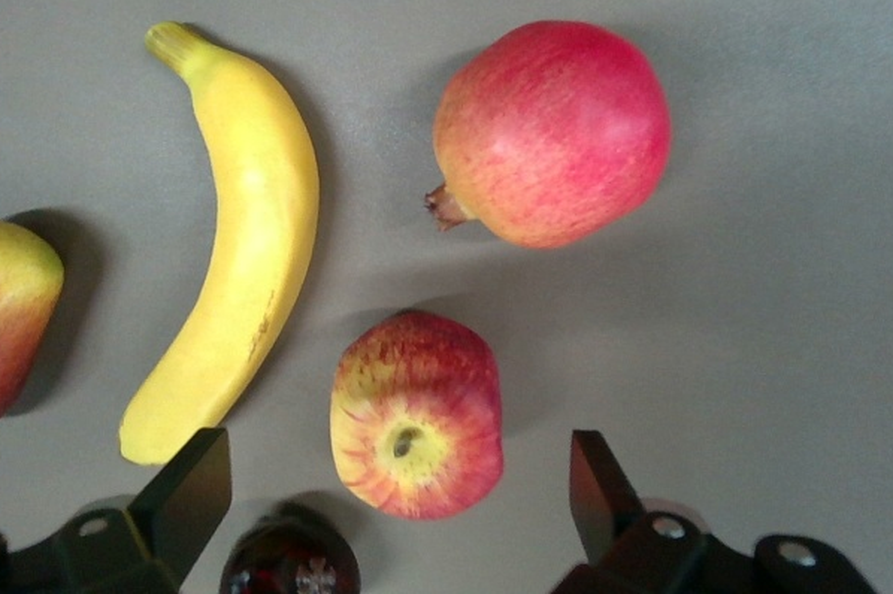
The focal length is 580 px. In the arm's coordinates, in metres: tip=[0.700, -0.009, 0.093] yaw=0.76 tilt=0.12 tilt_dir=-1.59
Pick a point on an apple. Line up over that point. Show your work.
Apple: at (417, 393)
Spot straight below the gripper: (414, 406)
Gap right in the image ≈ 0.001 m
Gap up in the image ≈ 0.004 m
Image right, in the arm's axes = (cos(yaw), sin(yaw)) = (cos(0.76), sin(0.76)) = (0.725, 0.689)
Image up, in the arm's axes = (-sin(yaw), cos(yaw)) = (-0.689, 0.725)
Move = gap right × image right + gap up × image up = 0.001 × (0.725, 0.689) + 0.004 × (-0.689, 0.725) = (-0.002, 0.004) m
Target = tip + move = (0.700, -0.009) + (-0.002, 0.004) = (0.698, -0.005) m
Distance to move = √((-0.002)² + 0.004²) = 0.004 m
Lined up to begin with (within 0.02 m)? 0.004 < 0.02, so yes
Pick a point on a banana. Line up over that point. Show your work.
Banana: at (254, 130)
Spot straight below the gripper: (414, 406)
Gap right in the image ≈ -0.060 m
Gap up in the image ≈ 0.094 m
Image right, in the arm's axes = (cos(yaw), sin(yaw)) = (cos(0.76), sin(0.76)) = (0.725, 0.689)
Image up, in the arm's axes = (-sin(yaw), cos(yaw)) = (-0.689, 0.725)
Move = gap right × image right + gap up × image up = -0.060 × (0.725, 0.689) + 0.094 × (-0.689, 0.725) = (-0.108, 0.027) m
Target = tip + move = (0.700, -0.009) + (-0.108, 0.027) = (0.592, 0.018) m
Distance to move = √((-0.108)² + 0.027²) = 0.111 m
Lined up to begin with (within 0.02 m)? 0.111 ≥ 0.02, so no
